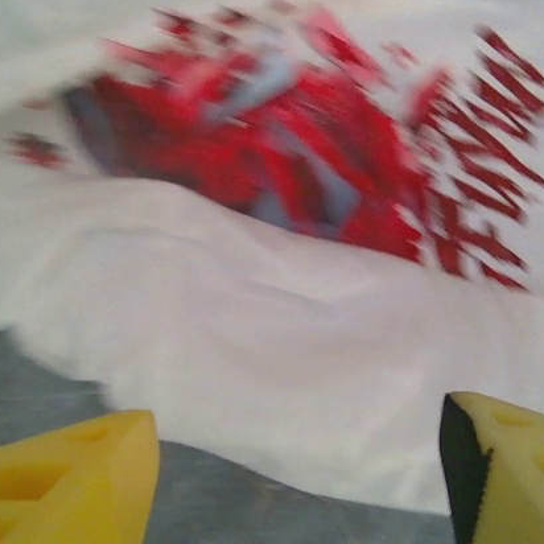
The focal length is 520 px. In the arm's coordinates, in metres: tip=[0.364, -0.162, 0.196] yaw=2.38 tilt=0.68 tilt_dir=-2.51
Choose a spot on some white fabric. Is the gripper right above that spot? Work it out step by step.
White fabric: at (301, 358)
Going straight down, the gripper lands at: (251, 370)
Gap right in the image ≈ 0.027 m
Gap up in the image ≈ 0.006 m
Image right, in the arm's axes = (cos(yaw), sin(yaw)) = (cos(2.38), sin(2.38)) = (-0.724, 0.690)
Image up, in the arm's axes = (-sin(yaw), cos(yaw)) = (-0.690, -0.724)
Move = gap right × image right + gap up × image up = 0.027 × (-0.724, 0.690) + 0.006 × (-0.690, -0.724) = (-0.024, 0.014) m
Goal = tip + move = (0.364, -0.162) + (-0.024, 0.014) = (0.340, -0.148) m
Length of the move = √((-0.024)² + 0.014²) = 0.028 m
Lined up (within 0.02 m)? 0.028 ≥ 0.02, so no
